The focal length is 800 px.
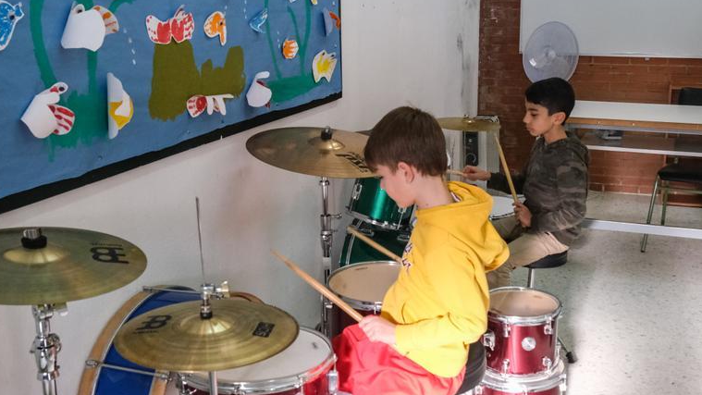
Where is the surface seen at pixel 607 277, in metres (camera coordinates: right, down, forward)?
(1.36, 0.43, 4.17)

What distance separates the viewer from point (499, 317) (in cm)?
245

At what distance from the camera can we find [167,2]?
2196 millimetres

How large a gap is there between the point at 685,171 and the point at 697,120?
0.30 m

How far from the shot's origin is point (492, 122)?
352 centimetres

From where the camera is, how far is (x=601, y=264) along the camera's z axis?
4390 mm

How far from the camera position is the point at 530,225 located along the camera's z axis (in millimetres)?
2956

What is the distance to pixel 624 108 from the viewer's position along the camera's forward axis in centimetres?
489

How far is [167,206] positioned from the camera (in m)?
2.32

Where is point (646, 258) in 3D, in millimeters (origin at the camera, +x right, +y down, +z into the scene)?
(1688, 349, 4476)

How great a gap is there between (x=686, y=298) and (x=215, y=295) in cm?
285

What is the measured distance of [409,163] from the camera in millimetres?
1862

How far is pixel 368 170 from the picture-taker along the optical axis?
2.36 metres

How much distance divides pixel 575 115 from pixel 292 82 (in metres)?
2.19

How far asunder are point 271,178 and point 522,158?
3.57 meters

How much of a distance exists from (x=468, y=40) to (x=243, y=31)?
3.36 meters

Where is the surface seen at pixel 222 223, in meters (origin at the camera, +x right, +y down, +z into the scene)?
(-0.41, 0.08, 2.60)

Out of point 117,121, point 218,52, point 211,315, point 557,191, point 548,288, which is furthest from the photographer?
point 548,288

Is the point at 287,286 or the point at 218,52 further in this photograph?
the point at 287,286

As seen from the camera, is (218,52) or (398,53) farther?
(398,53)

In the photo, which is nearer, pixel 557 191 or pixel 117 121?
pixel 117 121

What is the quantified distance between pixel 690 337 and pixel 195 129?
7.68 feet

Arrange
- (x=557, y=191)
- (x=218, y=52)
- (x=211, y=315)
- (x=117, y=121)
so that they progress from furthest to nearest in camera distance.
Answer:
(x=557, y=191) > (x=218, y=52) > (x=117, y=121) > (x=211, y=315)
